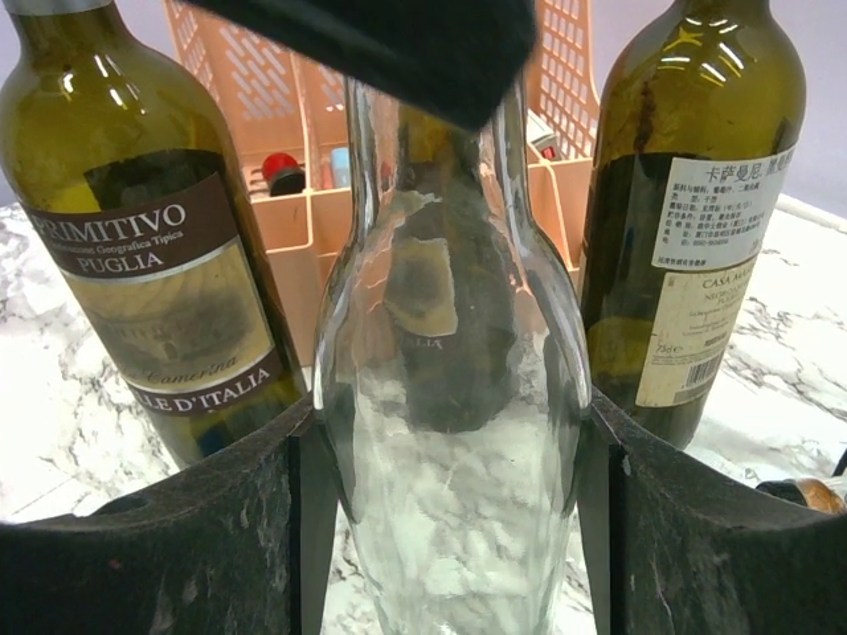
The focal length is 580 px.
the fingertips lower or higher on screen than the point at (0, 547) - Higher.
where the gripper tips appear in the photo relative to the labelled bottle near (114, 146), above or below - Below.
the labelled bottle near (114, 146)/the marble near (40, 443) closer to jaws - The labelled bottle.
